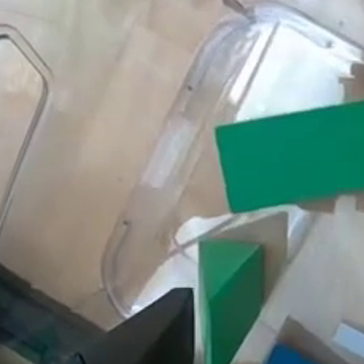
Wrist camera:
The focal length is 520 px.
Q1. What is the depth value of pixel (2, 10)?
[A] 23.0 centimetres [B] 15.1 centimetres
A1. A

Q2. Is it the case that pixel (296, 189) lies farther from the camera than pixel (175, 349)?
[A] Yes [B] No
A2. A

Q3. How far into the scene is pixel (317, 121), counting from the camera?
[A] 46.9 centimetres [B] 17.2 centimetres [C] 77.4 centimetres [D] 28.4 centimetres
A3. B

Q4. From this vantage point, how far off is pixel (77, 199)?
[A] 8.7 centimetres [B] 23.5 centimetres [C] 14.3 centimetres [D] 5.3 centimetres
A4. B

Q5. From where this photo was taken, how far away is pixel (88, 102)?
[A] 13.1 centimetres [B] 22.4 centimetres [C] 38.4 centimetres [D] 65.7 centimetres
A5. B

